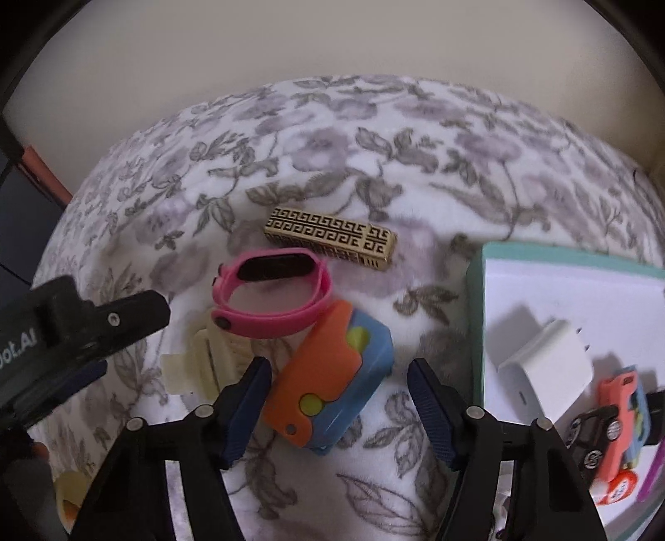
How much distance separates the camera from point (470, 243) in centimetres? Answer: 15 centimeters
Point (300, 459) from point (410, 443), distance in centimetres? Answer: 6 centimeters
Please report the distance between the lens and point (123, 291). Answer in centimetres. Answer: 18 centimeters
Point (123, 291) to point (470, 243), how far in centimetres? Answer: 29 centimeters
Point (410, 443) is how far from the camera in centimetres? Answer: 11 centimeters
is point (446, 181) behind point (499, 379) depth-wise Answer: yes
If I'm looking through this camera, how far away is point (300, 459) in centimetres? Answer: 11 centimeters
